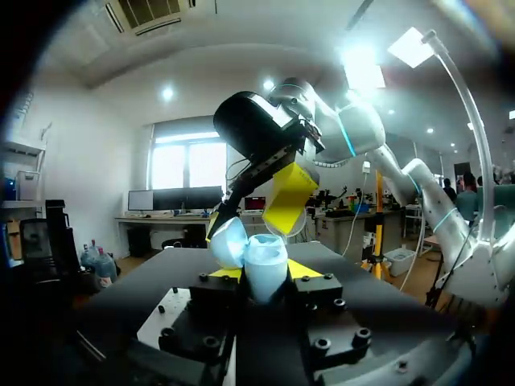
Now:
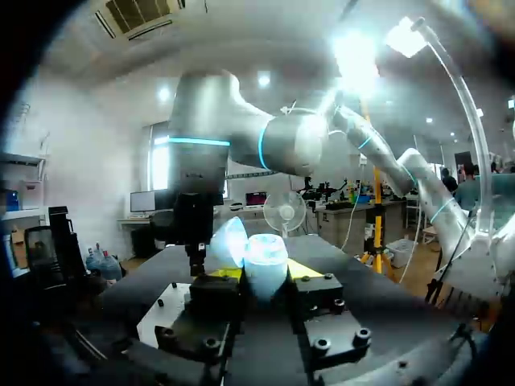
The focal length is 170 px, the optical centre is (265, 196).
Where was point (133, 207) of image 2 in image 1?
[130, 205]
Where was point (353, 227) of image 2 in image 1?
[353, 235]
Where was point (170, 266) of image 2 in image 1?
[171, 268]
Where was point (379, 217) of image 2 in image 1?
[380, 226]
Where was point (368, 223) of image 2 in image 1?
[366, 231]
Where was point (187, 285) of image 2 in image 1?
[187, 288]
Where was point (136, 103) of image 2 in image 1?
[139, 100]
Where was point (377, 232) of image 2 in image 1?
[378, 240]
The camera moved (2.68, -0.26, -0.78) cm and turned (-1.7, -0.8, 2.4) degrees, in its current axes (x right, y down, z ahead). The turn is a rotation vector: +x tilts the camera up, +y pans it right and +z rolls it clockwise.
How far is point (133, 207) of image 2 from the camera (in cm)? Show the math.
In image 1: (130, 205)
Lens distortion: too large to triangulate
Depth ~ 222.4 cm
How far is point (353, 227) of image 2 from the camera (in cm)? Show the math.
In image 1: (353, 235)
Lens distortion: too large to triangulate
Depth ~ 157.7 cm
